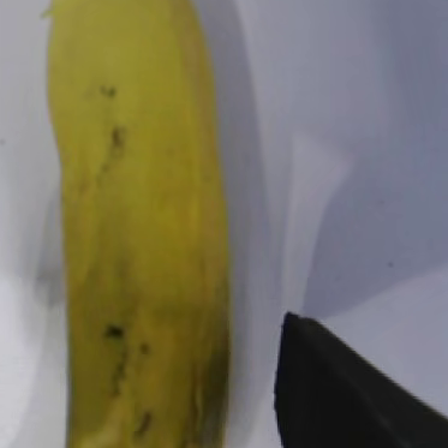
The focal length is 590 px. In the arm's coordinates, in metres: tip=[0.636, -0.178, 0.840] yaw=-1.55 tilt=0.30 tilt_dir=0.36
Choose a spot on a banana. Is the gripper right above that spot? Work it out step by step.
Banana: at (141, 272)
Going straight down, the gripper lands at: (131, 359)
Offset right in the image ≈ 0.002 m
Offset up in the image ≈ 0.021 m
Image right, in the arm's axes = (cos(yaw), sin(yaw)) = (cos(-1.55), sin(-1.55)) = (0.021, -1.000)
Image up, in the arm's axes = (-sin(yaw), cos(yaw)) = (1.000, 0.021)
Move = offset right × image right + offset up × image up = 0.002 × (0.021, -1.000) + 0.021 × (1.000, 0.021) = (0.021, -0.002) m
Target = tip + move = (0.636, -0.178) + (0.021, -0.002) = (0.657, -0.180) m
Distance to move = √(0.021² + (-0.002)²) = 0.021 m
Lined up (within 0.02 m)? 0.021 ≥ 0.02, so no
